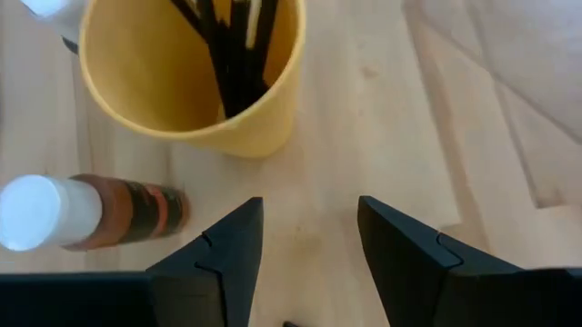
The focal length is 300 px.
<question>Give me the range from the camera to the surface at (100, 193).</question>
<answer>0.126 meters.</answer>
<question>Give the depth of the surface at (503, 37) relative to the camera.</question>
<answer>About 0.196 meters from the camera.</answer>
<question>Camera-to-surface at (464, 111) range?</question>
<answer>Somewhere near 0.191 meters.</answer>
